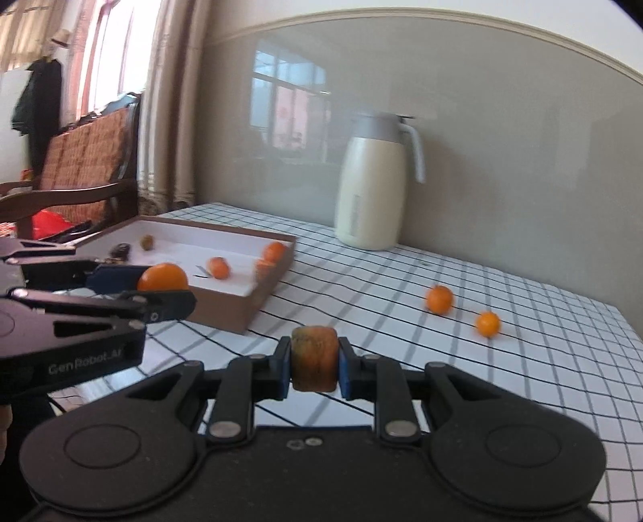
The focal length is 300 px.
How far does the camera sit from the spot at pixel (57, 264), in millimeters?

Roughly 128mm.

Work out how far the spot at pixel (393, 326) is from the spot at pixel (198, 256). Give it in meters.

~0.33m

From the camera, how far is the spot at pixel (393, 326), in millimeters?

It's 350mm away.

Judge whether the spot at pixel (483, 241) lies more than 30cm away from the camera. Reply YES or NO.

YES.

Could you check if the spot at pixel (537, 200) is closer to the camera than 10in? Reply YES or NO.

NO.

